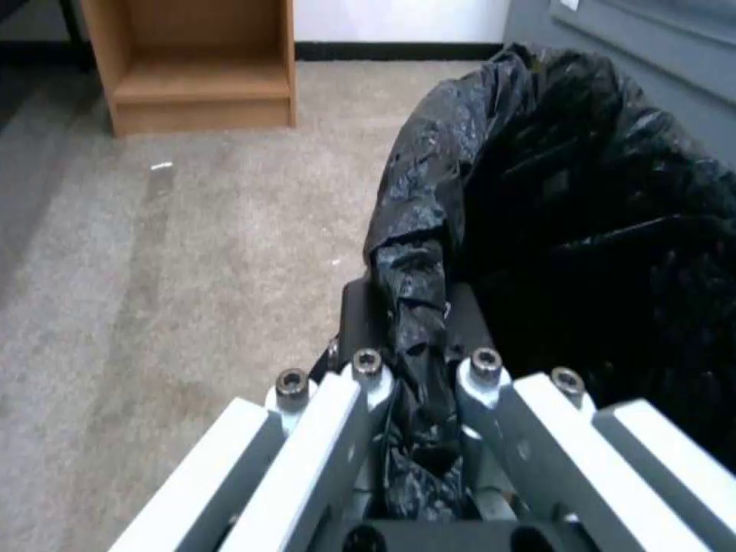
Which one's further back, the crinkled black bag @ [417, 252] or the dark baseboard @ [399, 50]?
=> The dark baseboard
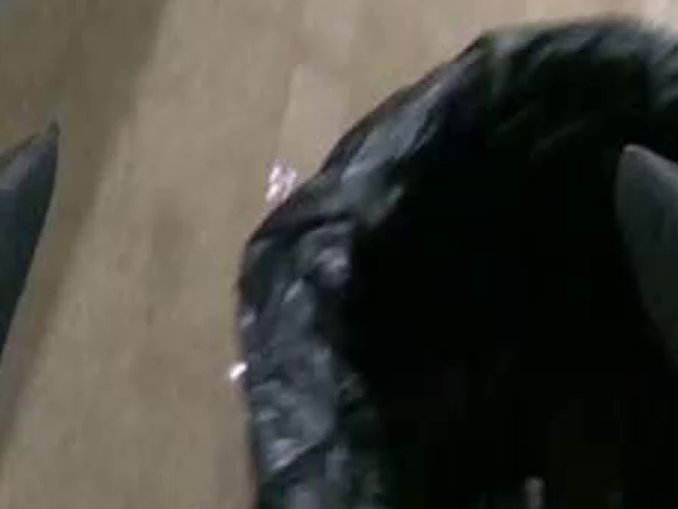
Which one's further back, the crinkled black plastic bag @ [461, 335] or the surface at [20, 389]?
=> The surface at [20, 389]
